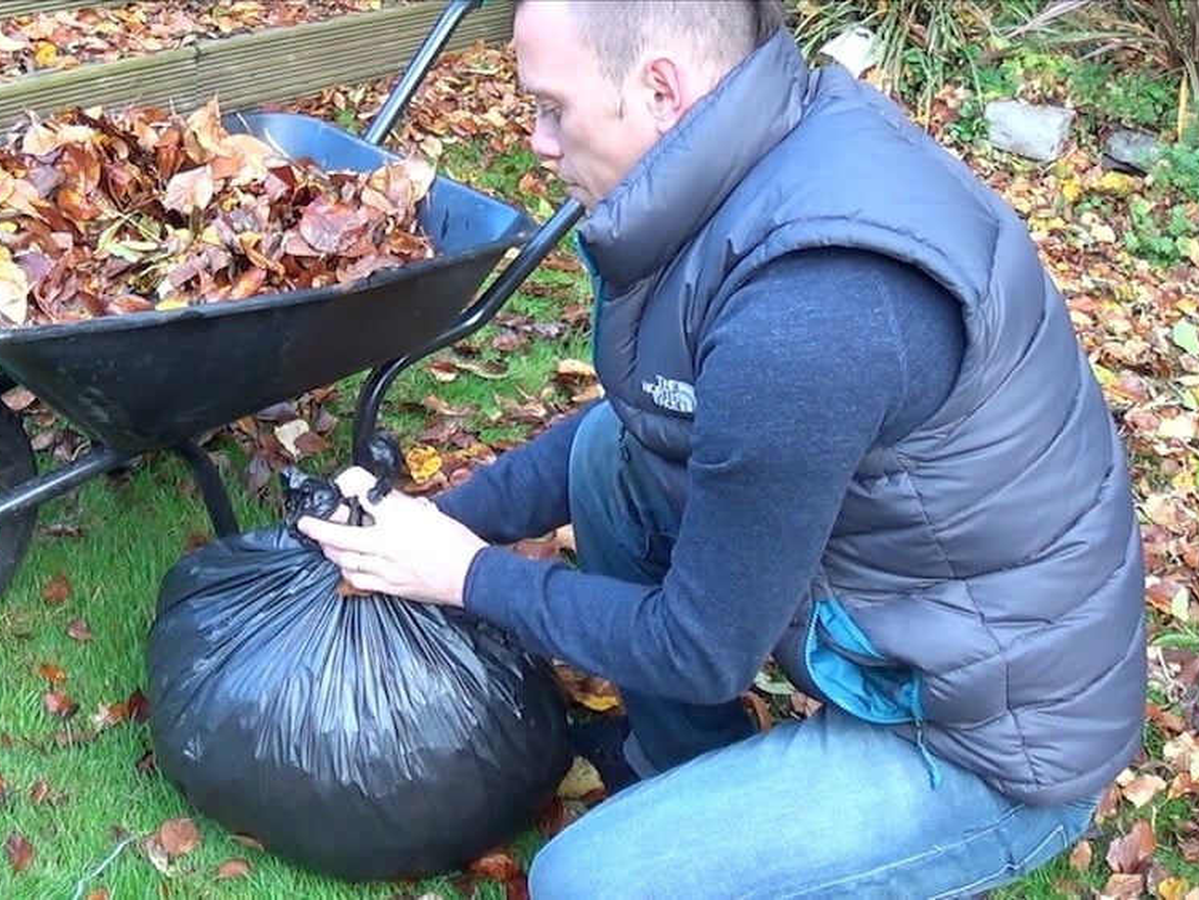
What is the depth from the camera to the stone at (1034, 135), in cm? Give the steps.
Edge pixels: (984, 117), (1070, 132)
True span across the view ≈ 32.1 cm
Span in the image = sqrt((1070 - 984)^2 + (132 - 117)^2) = 87 px
Focal length ≈ 1390 px
Depth = focal length * true span / span in the image = 1390 * 32.1 / 87 = 512.9 cm
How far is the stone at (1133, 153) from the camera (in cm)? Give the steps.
Edge pixels: (1105, 143), (1161, 156)
True span across the view ≈ 21.0 cm
Span in the image = sqrt((1161 - 1105)^2 + (156 - 143)^2) = 57 px
Depth = focal length * true span / span in the image = 1390 * 21.0 / 57 = 512.1 cm
